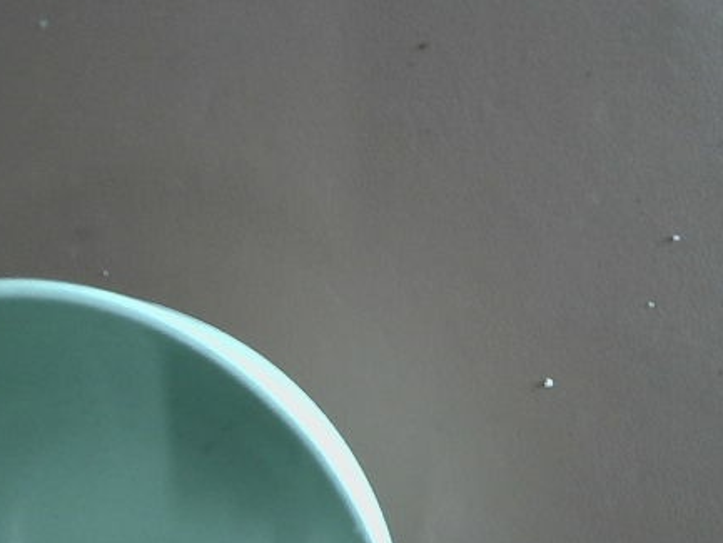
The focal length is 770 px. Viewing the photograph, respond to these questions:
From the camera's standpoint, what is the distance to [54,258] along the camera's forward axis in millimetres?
193

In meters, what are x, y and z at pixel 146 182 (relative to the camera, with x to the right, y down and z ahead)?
(-0.051, -0.021, 0.187)

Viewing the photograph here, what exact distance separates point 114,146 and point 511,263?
98 mm

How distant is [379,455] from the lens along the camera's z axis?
181 mm

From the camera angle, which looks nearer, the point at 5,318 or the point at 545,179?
the point at 5,318

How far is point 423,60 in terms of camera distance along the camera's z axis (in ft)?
0.57

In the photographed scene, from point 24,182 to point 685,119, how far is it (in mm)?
156

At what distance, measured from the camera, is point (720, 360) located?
0.544 feet

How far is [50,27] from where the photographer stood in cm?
19.0

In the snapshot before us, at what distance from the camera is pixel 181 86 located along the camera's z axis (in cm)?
18.5

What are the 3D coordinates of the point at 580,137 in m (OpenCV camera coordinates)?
(0.049, -0.030, 0.169)

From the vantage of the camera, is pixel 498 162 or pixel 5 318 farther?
pixel 498 162

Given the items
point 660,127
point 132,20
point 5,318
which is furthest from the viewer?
point 132,20

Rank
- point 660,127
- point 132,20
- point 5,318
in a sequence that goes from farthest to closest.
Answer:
point 132,20
point 660,127
point 5,318

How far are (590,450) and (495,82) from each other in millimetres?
86

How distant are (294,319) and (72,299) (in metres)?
0.06

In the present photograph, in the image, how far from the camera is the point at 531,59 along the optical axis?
0.17m

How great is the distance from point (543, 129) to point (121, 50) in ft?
0.33

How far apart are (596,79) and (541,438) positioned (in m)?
0.08

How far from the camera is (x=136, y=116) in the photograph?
0.19m

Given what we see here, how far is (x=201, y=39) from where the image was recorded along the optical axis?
0.601ft

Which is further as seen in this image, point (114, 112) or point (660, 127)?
point (114, 112)

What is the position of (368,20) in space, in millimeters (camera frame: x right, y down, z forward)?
(2, -57, 176)
